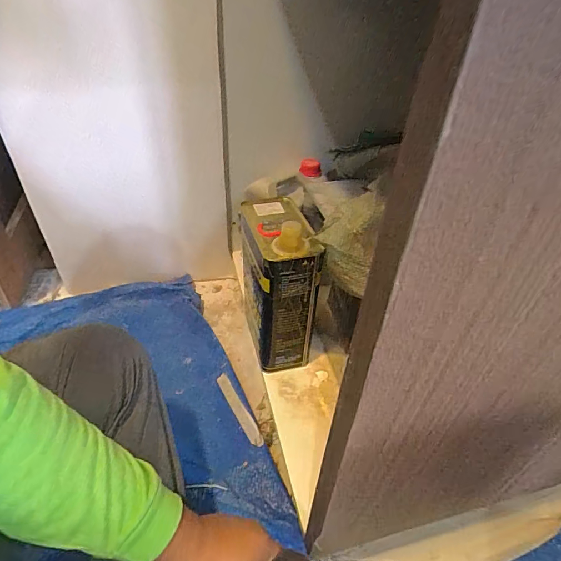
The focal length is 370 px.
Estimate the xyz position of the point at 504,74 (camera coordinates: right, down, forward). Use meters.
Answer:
(0.074, -0.068, 0.123)

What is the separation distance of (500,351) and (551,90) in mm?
166

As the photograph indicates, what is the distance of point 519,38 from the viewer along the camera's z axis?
116 mm

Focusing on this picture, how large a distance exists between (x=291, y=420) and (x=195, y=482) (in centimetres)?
19.1

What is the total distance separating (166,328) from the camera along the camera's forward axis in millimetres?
838

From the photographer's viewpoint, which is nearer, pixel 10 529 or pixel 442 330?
pixel 442 330

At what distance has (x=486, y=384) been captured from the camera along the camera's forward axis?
10.65 inches

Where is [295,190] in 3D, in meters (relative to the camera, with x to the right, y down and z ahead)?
(0.029, -0.177, 0.733)

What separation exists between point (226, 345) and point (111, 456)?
0.522 meters

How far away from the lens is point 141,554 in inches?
12.67

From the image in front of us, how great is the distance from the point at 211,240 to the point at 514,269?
2.706 ft

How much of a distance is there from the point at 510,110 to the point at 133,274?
954mm

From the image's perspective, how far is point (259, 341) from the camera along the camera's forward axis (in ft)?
2.044

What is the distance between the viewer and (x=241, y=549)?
35.8cm

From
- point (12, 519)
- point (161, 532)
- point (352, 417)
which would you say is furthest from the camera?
point (161, 532)

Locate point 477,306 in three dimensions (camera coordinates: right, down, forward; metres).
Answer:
(0.108, 0.014, 0.204)

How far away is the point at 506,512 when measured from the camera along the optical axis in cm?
59.4

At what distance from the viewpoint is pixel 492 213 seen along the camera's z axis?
0.162 meters

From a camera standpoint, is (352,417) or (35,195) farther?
(35,195)

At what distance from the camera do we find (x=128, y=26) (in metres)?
0.631

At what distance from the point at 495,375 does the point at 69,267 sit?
95.2cm

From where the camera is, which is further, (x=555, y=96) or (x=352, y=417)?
(x=352, y=417)

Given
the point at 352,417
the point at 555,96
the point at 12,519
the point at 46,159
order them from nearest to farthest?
the point at 555,96 → the point at 352,417 → the point at 12,519 → the point at 46,159
